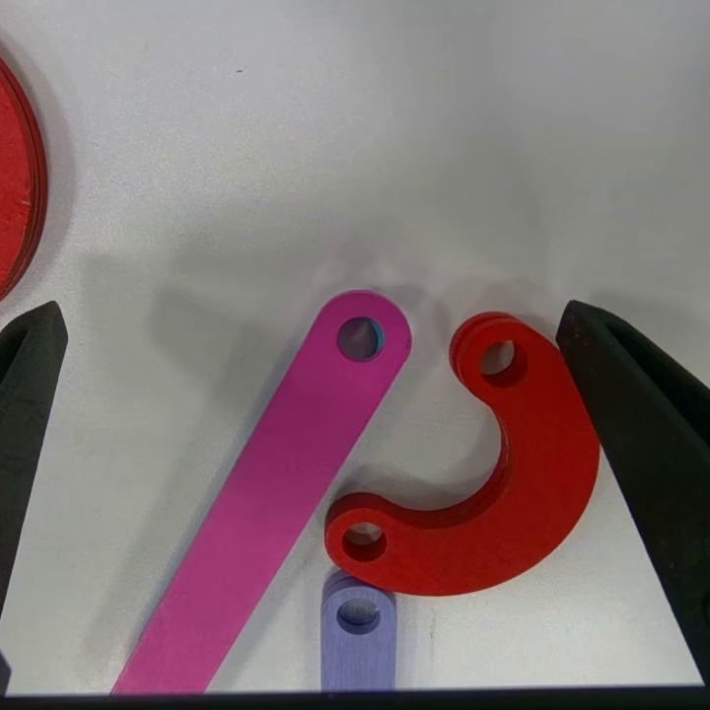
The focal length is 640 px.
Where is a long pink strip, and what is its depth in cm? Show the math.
Location: (275, 494)
Edge pixels: (225, 481), (305, 526)
Size in pixels = sqrt((305 - 225)^2 + (526 - 481)^2) = 92 px
Physical size ≈ 2.0 cm
Depth = focal length * physical size / size in pixels = 640 * 2.0 / 92 = 13.9 cm
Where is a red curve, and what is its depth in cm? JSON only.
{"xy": [512, 494], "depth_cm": 13.9}
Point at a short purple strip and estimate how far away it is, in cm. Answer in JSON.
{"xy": [358, 630], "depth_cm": 15.3}
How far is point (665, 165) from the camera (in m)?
0.13
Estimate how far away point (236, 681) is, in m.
0.17
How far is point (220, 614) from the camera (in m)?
0.15
